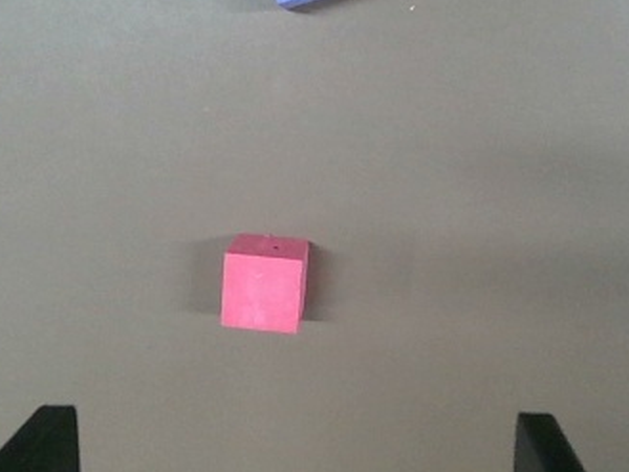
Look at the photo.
the spot at pixel (215, 197) range from camera (cm): 62
the spot at pixel (628, 65) depth estimate (cm): 57
sensor-to-spot at pixel (215, 176) distance (cm): 61
the spot at pixel (287, 163) distance from lens (cm): 61
point-to-point distance the spot at pixel (287, 163)–the spot at pixel (628, 65) (cm): 28
